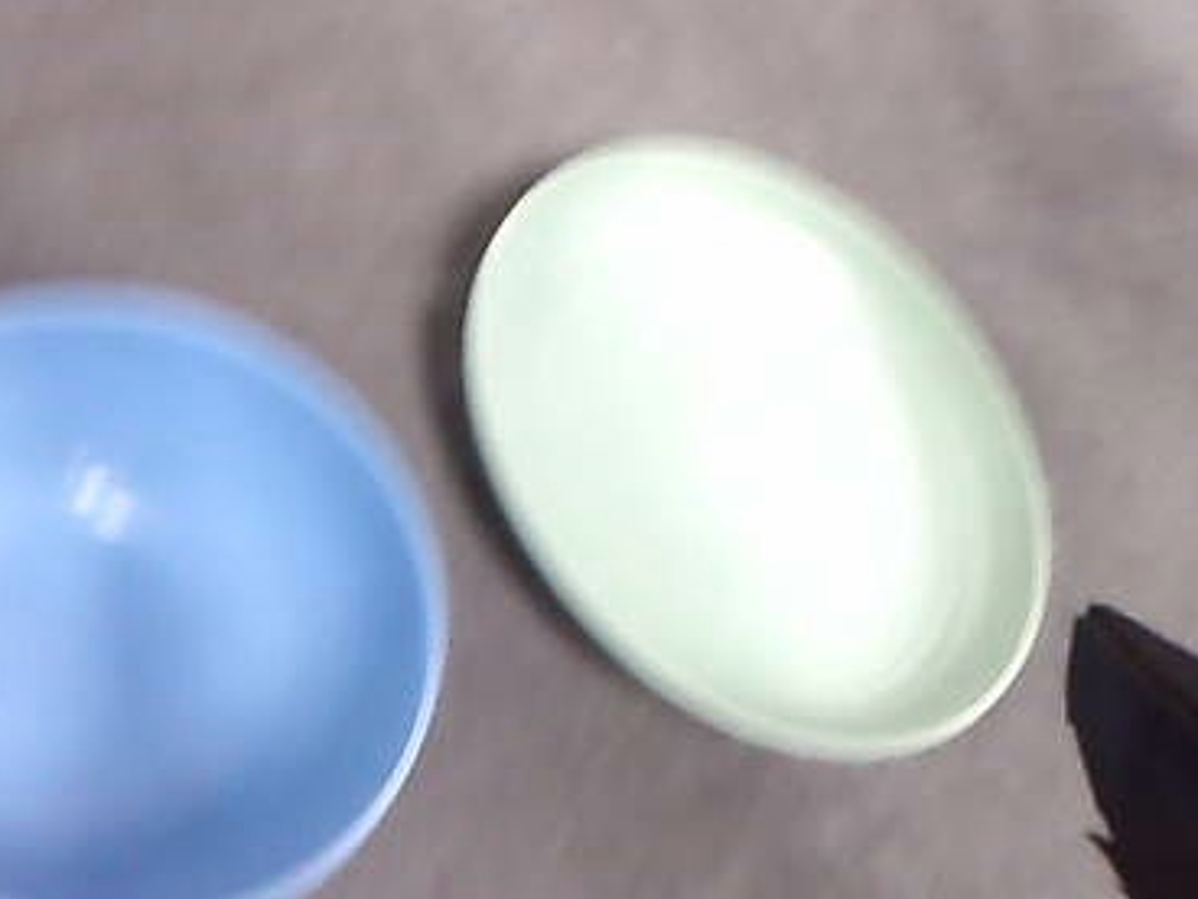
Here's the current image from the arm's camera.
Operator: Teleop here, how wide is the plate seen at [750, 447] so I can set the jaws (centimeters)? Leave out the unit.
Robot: 19.9
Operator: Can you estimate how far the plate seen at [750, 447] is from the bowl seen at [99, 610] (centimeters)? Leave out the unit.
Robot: 20.5
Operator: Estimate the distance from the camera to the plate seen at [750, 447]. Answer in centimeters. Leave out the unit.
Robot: 45.6
